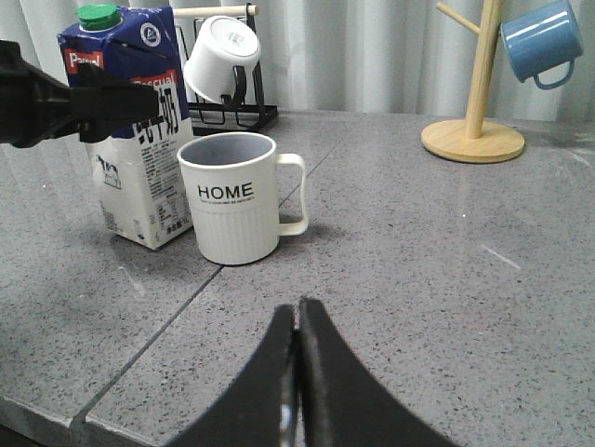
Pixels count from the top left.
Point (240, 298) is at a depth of 36.1cm.
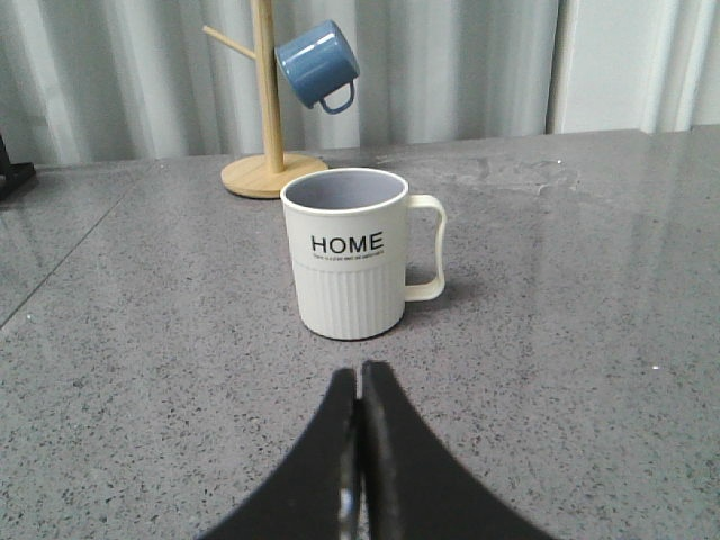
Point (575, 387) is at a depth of 32.6cm.
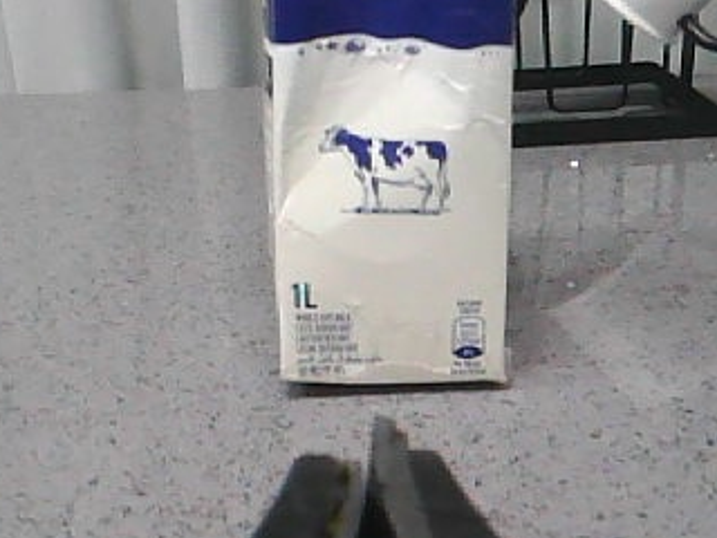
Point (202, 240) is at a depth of 50.1cm.
